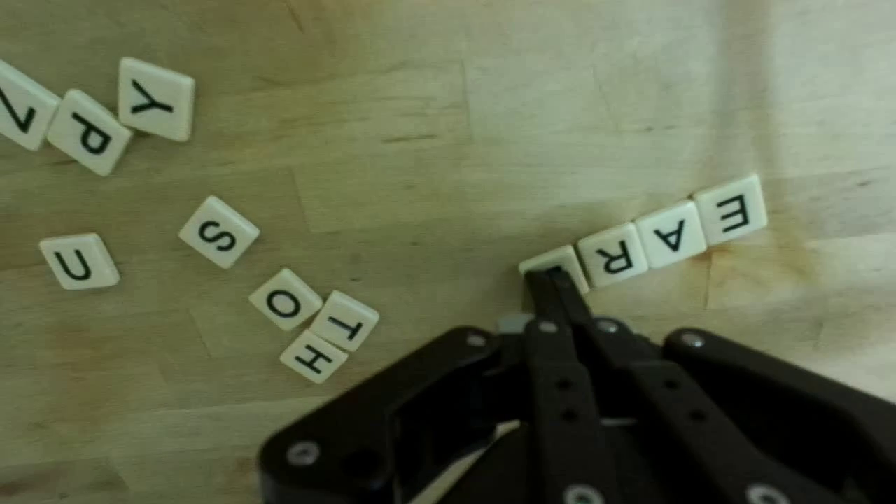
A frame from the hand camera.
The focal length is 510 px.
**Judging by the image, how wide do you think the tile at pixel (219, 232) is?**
0.019 metres

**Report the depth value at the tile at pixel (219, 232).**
0.163 metres

